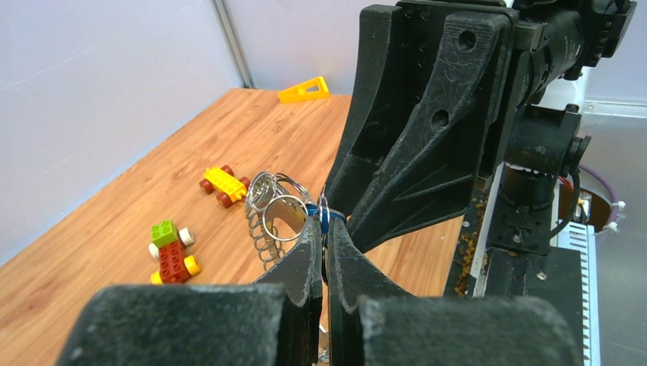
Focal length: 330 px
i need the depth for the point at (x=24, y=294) 20.1 inches.
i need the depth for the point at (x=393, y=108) 6.9 inches.
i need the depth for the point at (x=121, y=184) 27.3 inches.
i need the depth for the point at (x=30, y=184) 23.4 inches.
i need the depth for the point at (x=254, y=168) 25.7 inches.
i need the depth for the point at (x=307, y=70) 34.9 inches.
